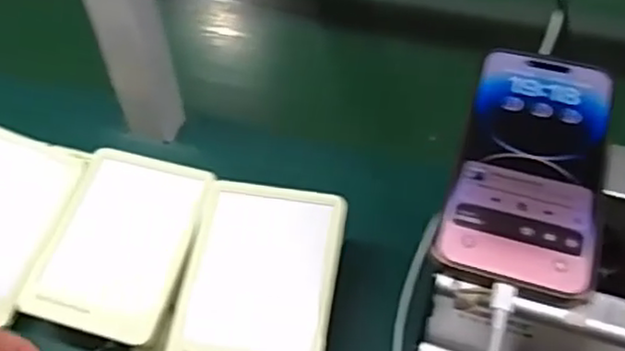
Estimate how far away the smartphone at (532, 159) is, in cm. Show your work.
Edge pixels: (570, 62), (509, 283)
Real size across the view ≈ 12.7 cm
Size in the image = √((570 - 509)² + (283 - 62)²) = 229 px
Focal length ≈ 680 px
Depth = focal length · real size / size in the image = 680 · 12.7 / 229 = 37.7 cm
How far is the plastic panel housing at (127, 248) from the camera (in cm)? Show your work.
Edge pixels: (147, 157), (85, 332)
Real size across the view ≈ 13.4 cm
Size in the image = √((147 - 85)² + (332 - 157)²) = 186 px
Depth = focal length · real size / size in the image = 680 · 13.4 / 186 = 49.0 cm
